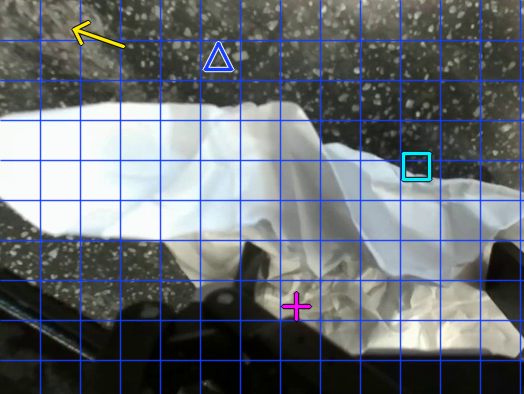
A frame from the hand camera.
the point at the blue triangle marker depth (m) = 0.15
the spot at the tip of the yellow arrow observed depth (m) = 0.15
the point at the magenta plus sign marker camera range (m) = 0.16
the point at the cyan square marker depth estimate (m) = 0.15
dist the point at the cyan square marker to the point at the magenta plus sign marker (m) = 0.07
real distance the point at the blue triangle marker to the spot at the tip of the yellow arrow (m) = 0.05
